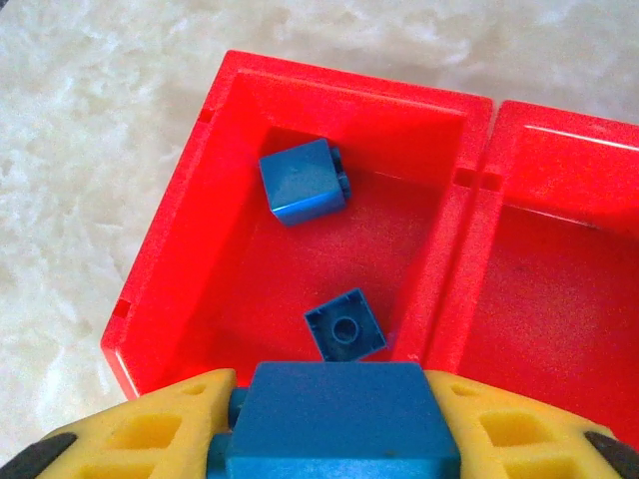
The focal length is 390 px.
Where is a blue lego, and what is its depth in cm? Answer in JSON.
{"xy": [307, 187], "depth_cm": 20.4}
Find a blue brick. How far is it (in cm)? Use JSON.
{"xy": [316, 419], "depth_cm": 6.9}
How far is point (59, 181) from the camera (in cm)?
28.0
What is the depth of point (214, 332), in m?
0.226
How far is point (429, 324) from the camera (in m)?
0.136
